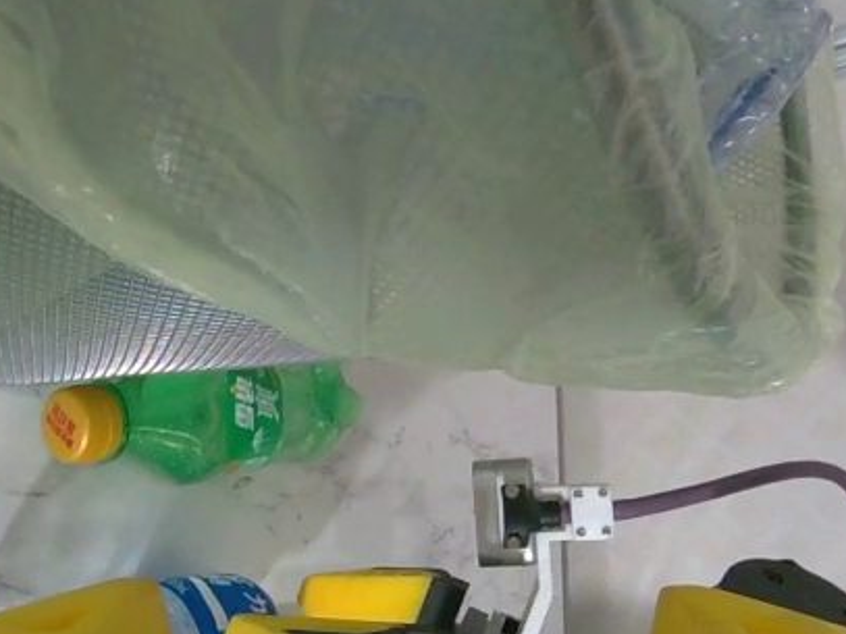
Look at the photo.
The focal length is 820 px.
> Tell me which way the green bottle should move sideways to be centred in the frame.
right
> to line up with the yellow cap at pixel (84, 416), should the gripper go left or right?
left
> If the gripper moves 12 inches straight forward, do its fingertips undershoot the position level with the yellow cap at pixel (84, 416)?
no
